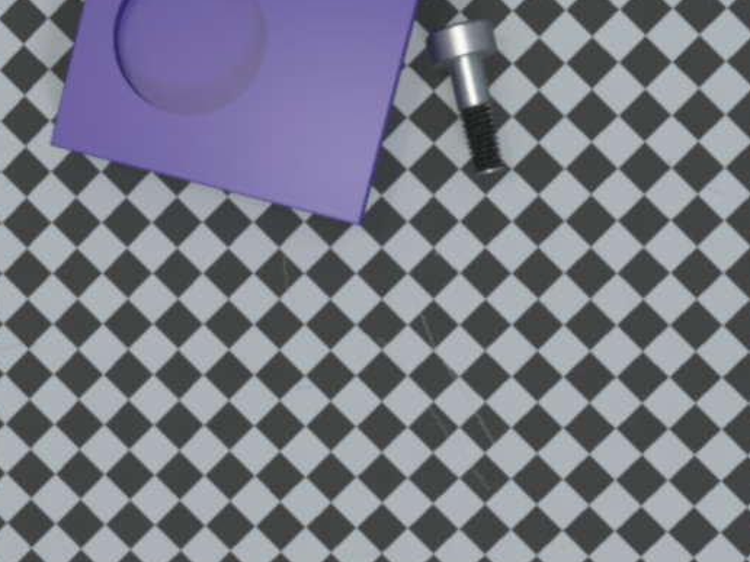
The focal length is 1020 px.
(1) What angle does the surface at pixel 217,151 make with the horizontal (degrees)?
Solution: 0
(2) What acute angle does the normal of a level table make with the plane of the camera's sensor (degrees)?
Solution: 87
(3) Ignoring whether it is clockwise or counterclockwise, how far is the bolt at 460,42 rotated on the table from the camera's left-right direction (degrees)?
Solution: 77
